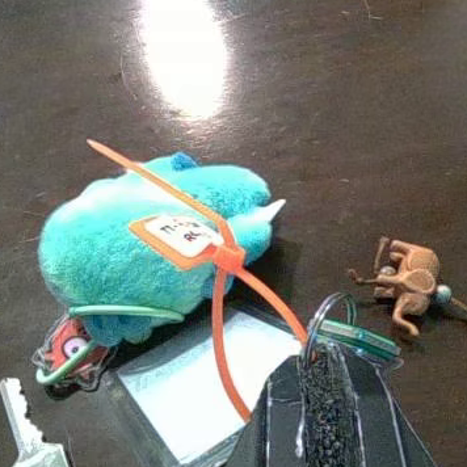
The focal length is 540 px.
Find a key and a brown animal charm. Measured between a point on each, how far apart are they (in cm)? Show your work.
Key: at (42, 461), depth ≈ 18.8 cm
Brown animal charm: at (407, 278), depth ≈ 20.3 cm
Difference in the image plane ≈ 14.8 cm
Depth difference = 20.3 - 18.8 = 1.5 cm
Total distance = √(difference in the image plane² + depth difference²) = √(14.8² + 1.5²) = 14.9 cm
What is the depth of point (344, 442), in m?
0.080
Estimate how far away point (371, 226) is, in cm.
23.1
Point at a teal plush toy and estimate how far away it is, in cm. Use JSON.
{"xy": [92, 261], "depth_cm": 18.2}
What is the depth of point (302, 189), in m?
0.246
